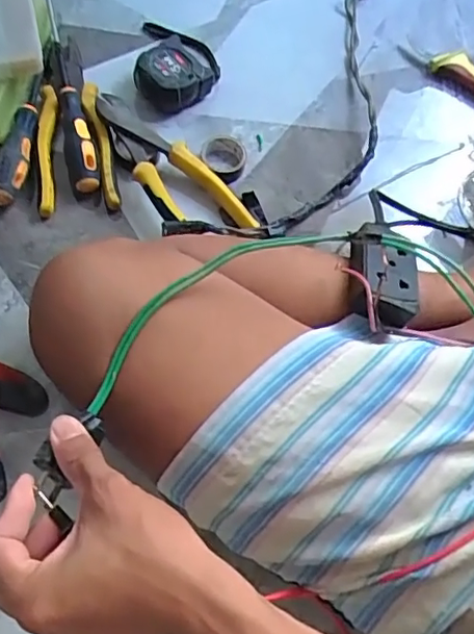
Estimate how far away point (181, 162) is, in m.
0.525
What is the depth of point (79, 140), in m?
0.554
